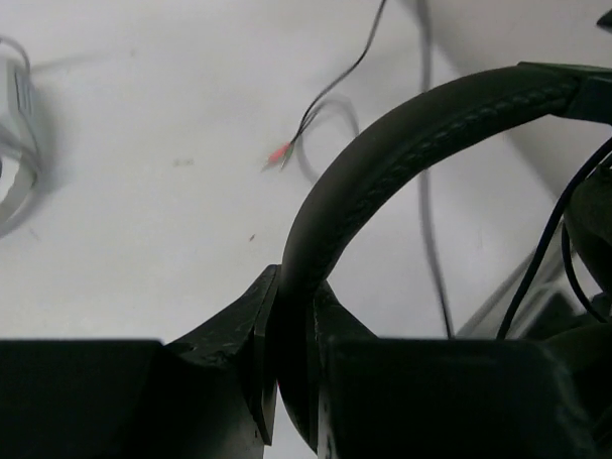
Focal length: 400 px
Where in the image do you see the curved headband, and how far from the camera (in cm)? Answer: [421, 130], 9 centimetres
